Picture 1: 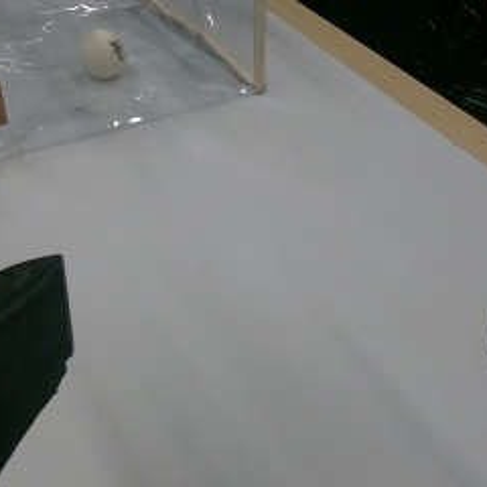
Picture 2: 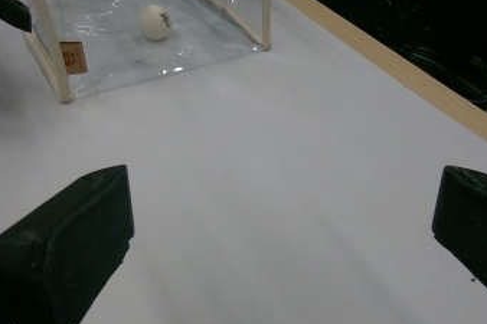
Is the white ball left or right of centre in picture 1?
left
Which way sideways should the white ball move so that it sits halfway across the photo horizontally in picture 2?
right
